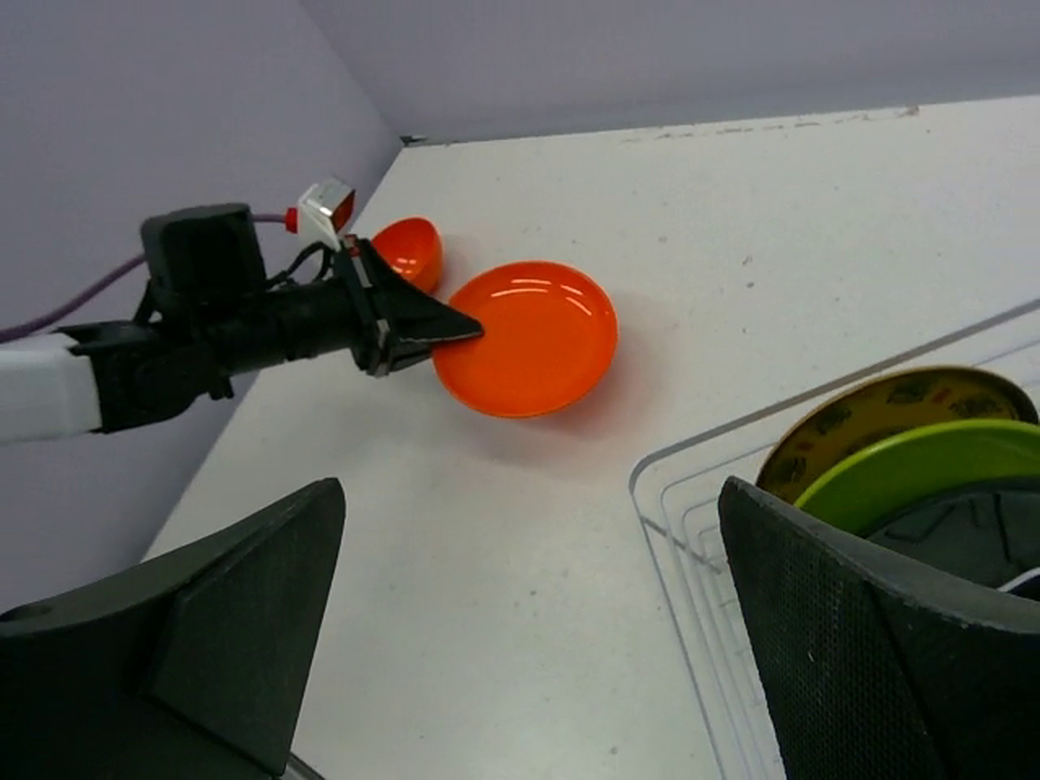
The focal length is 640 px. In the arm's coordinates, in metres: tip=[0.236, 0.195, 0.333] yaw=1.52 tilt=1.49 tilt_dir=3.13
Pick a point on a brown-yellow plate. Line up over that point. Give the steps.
Brown-yellow plate: pixel (879, 407)
Where the gripper would land: (770, 698)
Error right in the picture ≈ 0.097 m
Error up in the picture ≈ 0.114 m
Picture right, in the arm's axes = (cos(yaw), sin(yaw)) = (cos(1.52), sin(1.52)) = (0.051, 0.999)
Picture up, in the arm's axes = (-sin(yaw), cos(yaw)) = (-0.999, 0.051)
Move = error right × picture right + error up × picture up = 0.097 × (0.051, 0.999) + 0.114 × (-0.999, 0.051) = (-0.109, 0.103) m
Goal = tip + move = (0.236, 0.195) + (-0.109, 0.103) = (0.127, 0.298) m
Length of the move = √((-0.109)² + 0.103²) = 0.150 m
Already lined up (within 0.02 m)? 0.150 ≥ 0.02, so no
